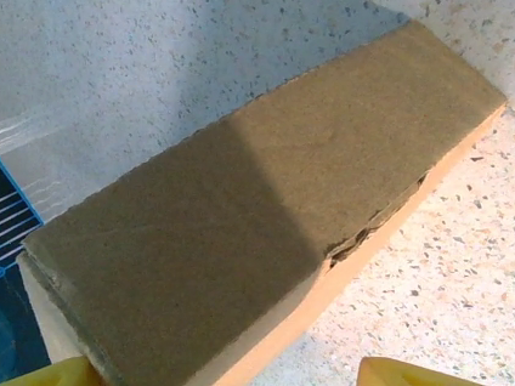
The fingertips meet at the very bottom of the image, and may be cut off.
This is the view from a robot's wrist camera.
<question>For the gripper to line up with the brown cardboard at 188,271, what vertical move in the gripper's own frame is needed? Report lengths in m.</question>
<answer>0.021 up</answer>
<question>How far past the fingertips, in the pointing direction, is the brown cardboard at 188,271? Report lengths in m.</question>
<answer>0.007</answer>
